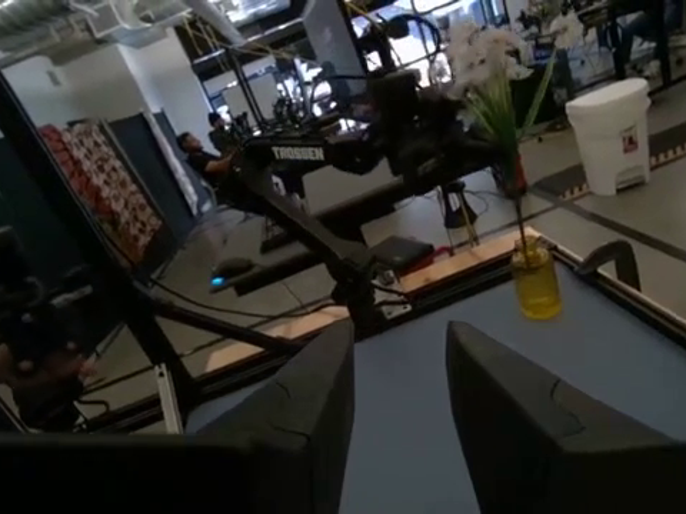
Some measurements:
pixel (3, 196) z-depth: 307.9 cm.
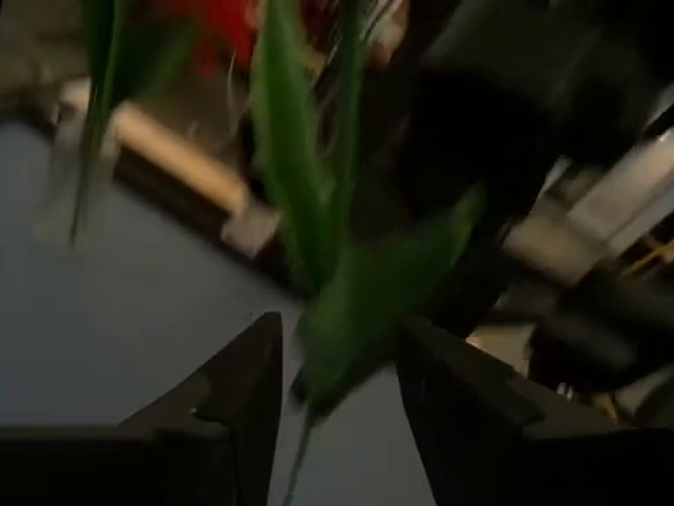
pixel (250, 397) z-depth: 6.8 cm.
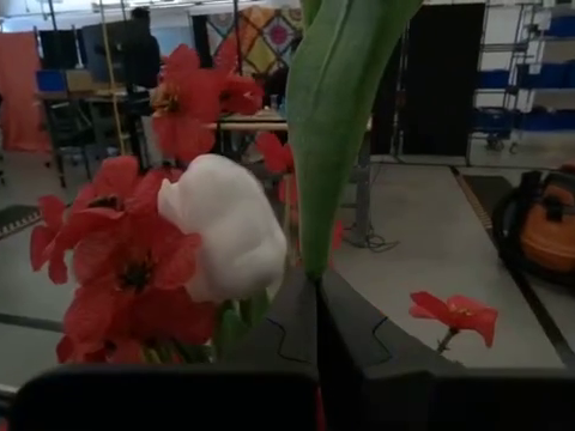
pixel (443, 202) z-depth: 357.7 cm.
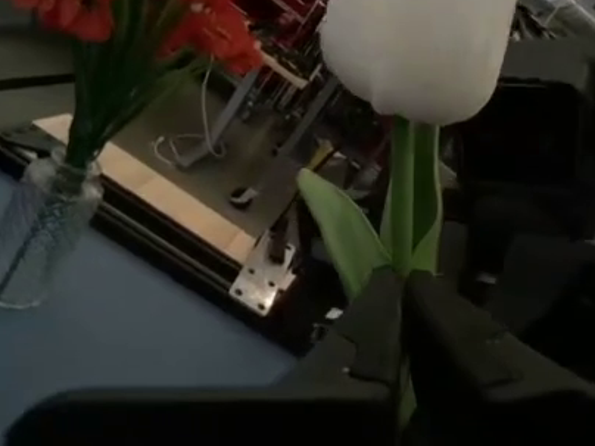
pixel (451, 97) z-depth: 9.3 cm.
